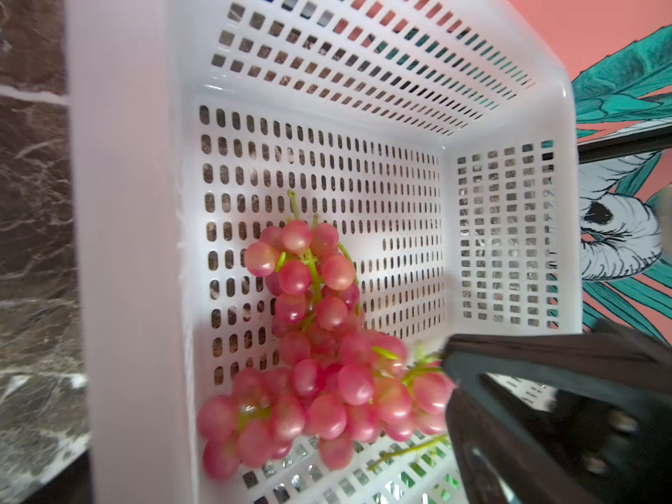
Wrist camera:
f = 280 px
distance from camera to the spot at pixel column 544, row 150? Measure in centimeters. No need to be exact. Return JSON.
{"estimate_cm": 28}
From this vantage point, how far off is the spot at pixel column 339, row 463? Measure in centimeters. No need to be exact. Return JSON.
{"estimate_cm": 15}
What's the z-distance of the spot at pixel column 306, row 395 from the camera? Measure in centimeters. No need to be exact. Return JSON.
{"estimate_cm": 14}
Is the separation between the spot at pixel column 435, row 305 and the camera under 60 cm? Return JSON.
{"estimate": true}
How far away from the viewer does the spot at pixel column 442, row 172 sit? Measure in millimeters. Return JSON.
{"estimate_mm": 328}
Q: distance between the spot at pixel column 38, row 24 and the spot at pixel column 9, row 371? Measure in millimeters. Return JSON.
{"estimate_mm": 146}
